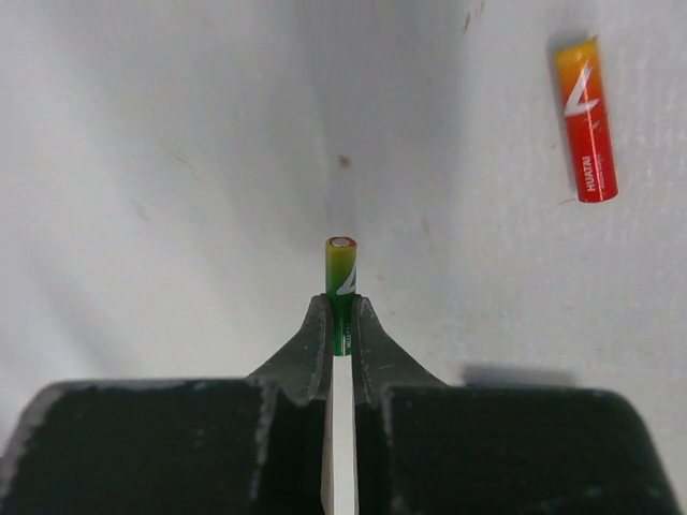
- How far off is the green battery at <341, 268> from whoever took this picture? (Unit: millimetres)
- 134 millimetres.
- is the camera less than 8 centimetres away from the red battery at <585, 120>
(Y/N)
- N.
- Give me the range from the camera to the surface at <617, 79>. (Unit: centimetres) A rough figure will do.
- 11 centimetres.
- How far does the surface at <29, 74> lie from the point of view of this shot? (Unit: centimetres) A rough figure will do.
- 18 centimetres.
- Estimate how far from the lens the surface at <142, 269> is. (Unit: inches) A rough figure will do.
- 8 inches.
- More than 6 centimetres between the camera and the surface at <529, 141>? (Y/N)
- Y.
